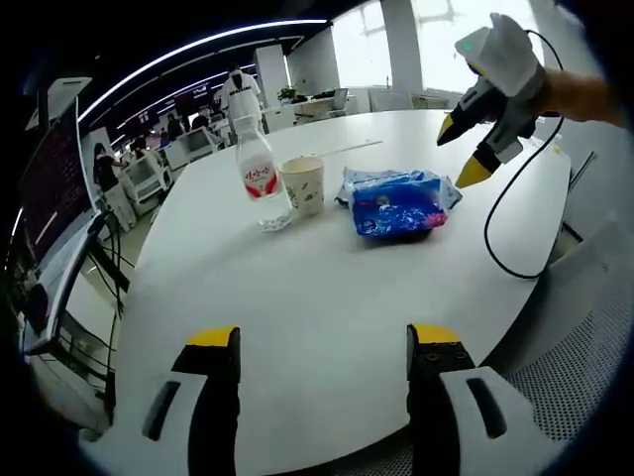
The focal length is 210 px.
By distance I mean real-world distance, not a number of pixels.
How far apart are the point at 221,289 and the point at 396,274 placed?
221 mm

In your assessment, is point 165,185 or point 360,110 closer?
point 165,185

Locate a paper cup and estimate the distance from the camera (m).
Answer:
(303, 183), 0.297 m

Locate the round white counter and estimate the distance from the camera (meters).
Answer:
[297, 297], 0.226 meters

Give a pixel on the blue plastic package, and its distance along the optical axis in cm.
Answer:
(398, 203), 27.3 cm

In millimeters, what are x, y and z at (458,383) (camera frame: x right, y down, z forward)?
(48, 53, 49)

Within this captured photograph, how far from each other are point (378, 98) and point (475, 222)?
1.848 meters

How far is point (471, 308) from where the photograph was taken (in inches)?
6.81

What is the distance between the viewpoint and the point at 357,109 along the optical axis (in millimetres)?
3290

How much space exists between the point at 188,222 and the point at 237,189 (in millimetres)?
147

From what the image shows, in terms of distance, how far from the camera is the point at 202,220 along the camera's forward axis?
15.49 inches

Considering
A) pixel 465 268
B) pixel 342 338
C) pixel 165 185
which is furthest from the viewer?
pixel 165 185

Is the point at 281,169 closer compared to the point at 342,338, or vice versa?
the point at 342,338

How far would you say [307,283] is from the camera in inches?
9.40

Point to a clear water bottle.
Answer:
(260, 171)

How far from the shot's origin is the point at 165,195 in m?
2.070

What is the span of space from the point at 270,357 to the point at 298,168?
27.9 cm

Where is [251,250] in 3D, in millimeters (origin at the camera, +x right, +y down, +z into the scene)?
(-108, 21, 298)

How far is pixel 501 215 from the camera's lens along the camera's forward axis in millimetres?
270

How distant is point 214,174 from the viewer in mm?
629

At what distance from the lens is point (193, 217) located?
415mm
